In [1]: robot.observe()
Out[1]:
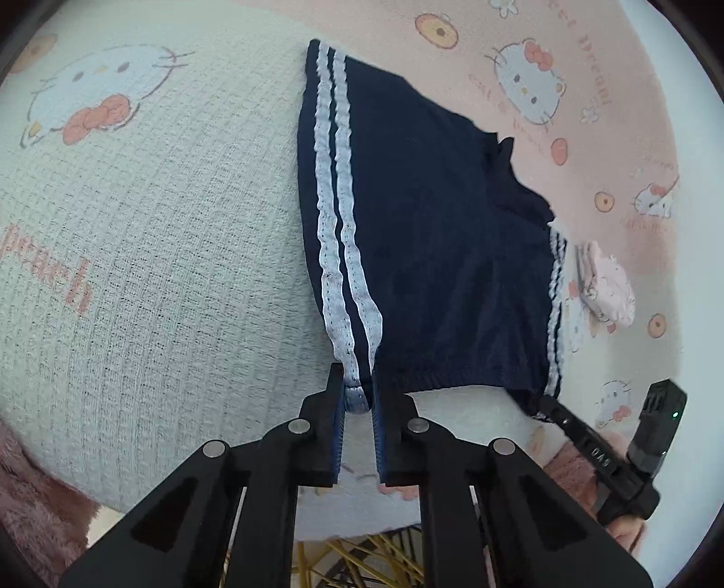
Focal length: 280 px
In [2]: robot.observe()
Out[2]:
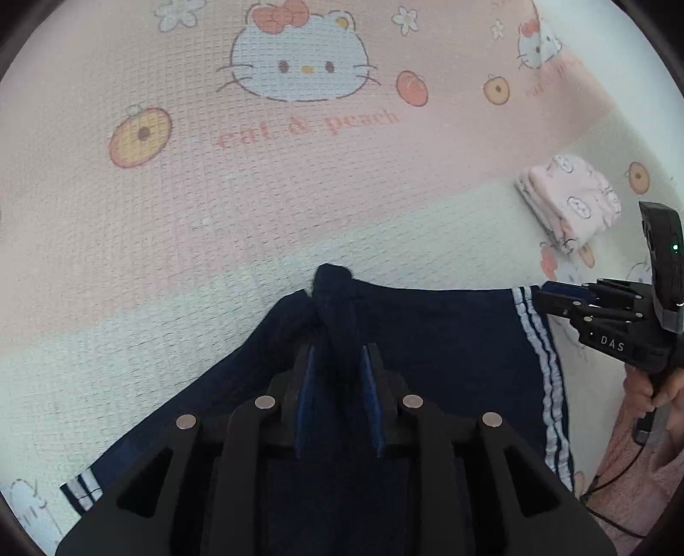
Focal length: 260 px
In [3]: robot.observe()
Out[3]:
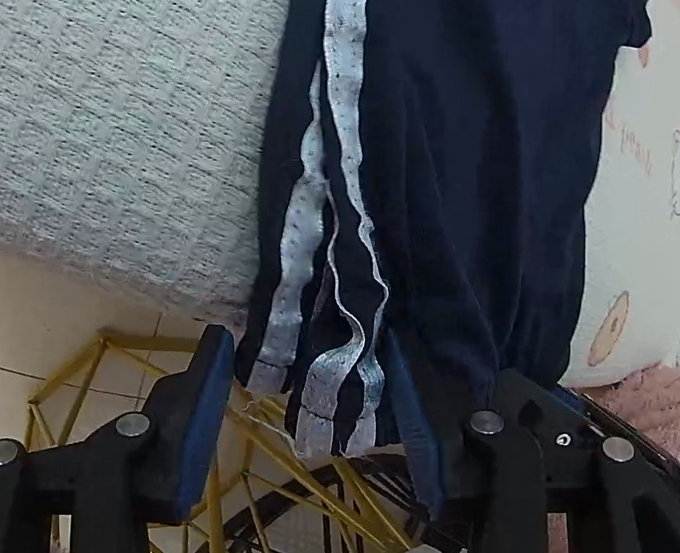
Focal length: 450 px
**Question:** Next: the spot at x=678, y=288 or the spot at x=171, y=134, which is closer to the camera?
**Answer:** the spot at x=171, y=134

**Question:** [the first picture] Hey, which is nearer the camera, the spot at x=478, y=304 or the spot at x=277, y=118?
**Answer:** the spot at x=277, y=118

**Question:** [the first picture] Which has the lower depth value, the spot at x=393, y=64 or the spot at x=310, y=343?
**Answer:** the spot at x=310, y=343

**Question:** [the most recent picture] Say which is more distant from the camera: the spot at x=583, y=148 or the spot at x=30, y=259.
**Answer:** the spot at x=583, y=148

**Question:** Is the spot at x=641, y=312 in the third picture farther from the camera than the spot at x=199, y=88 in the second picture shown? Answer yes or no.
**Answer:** yes

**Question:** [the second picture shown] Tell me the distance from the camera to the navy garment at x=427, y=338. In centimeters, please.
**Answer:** 17.8 centimeters

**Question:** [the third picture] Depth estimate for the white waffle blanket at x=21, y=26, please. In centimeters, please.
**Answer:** 7.3 centimeters

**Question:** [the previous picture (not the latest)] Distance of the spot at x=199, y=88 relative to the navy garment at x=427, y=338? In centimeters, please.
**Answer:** 30.5 centimeters

